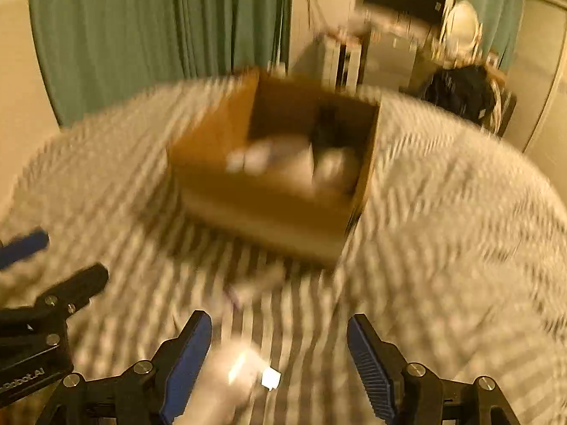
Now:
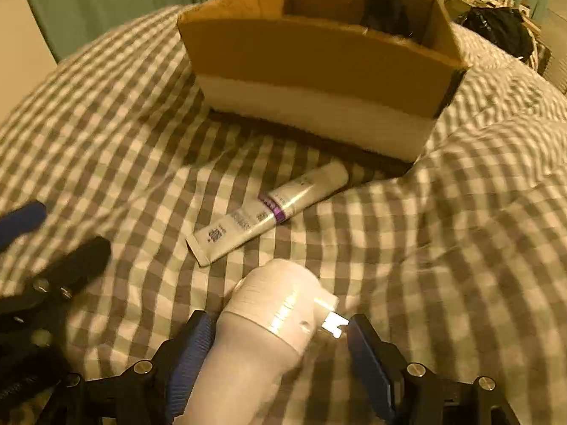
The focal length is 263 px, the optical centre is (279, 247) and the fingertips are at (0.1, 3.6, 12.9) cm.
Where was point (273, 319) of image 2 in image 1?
[231, 371]
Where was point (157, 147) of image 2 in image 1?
[148, 241]
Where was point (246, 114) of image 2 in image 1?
[215, 226]
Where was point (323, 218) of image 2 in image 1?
[264, 309]
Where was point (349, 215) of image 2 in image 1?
[283, 307]
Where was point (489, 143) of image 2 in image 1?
[399, 243]
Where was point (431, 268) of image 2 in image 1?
[334, 343]
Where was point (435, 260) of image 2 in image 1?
[339, 338]
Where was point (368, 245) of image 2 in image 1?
[294, 327]
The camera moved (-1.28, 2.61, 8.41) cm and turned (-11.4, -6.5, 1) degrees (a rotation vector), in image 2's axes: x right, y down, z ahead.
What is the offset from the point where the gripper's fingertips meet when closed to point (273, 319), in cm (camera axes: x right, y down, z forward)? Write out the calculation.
Same point in image 1: (231, 371)
Lens distortion: too large to triangulate
Depth ≈ 10.8 cm
Right of the camera = (x − centre x) × depth ÷ focal length = (273 − 279) × 10.8 ÷ 263 = -0.2 cm
Down from the camera = (y − centre y) × depth ÷ focal length = (319 − 247) × 10.8 ÷ 263 = 3.0 cm
From the fingertips = (right, down, depth) − fingertips = (-0.2, 3.0, 10.8) − (0.1, 3.6, 12.9) = (-0.3, -0.6, -2.1) cm
Between the fingers? maybe
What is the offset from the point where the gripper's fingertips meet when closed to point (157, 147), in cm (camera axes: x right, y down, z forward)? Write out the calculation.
Same point in image 1: (148, 241)
Lens distortion: too large to triangulate
Depth ≈ 18.9 cm
Right of the camera ≈ -10.1 cm
Down from the camera ≈ -8.3 cm
From the fingertips = (right, down, depth) − fingertips = (-10.1, -8.3, 18.9) − (0.1, 3.6, 12.9) = (-10.2, -11.9, 6.0) cm
Between the fingers? no
